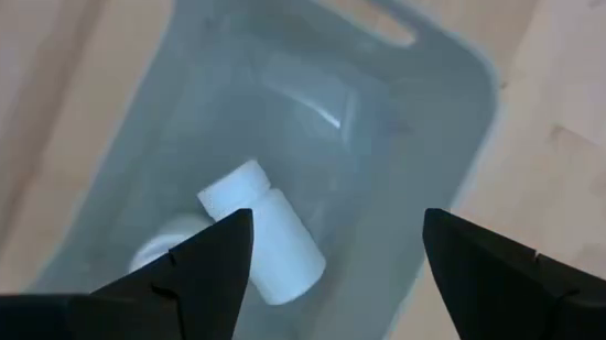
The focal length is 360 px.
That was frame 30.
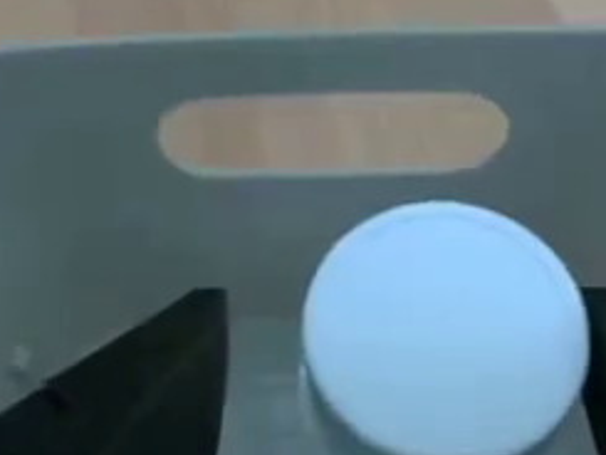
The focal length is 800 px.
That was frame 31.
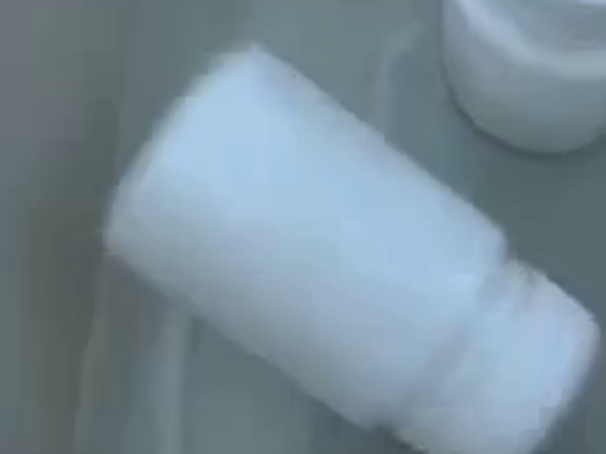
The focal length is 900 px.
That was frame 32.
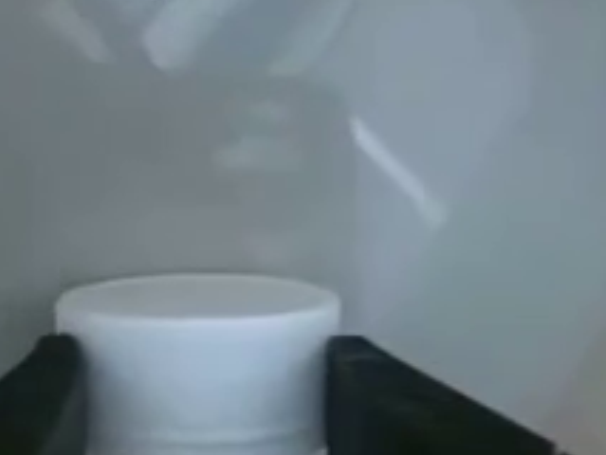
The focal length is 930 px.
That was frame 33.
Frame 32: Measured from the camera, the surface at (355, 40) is 18.5 cm away.
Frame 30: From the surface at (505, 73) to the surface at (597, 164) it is 9.7 cm.
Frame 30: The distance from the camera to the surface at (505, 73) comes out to 22.8 cm.
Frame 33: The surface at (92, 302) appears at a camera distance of 10.5 cm.
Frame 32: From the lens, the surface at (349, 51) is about 18.4 cm away.
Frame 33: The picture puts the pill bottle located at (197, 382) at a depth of 9.6 cm.
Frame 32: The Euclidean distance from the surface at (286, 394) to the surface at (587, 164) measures 7.5 cm.
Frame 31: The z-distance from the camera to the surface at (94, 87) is 12.2 cm.
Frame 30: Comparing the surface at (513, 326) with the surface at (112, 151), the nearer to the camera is the surface at (513, 326).
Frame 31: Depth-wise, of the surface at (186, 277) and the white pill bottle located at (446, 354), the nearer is the white pill bottle located at (446, 354).
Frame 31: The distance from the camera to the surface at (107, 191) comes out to 14.0 cm.
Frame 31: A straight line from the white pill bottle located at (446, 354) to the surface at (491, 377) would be 0.6 cm long.
